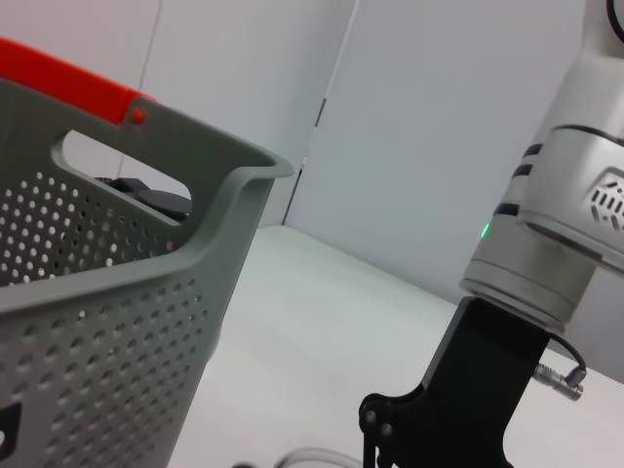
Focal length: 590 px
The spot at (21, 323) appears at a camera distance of 0.175 meters.
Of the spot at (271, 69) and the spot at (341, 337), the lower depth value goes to the spot at (341, 337).
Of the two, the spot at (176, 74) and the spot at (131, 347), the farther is the spot at (176, 74).
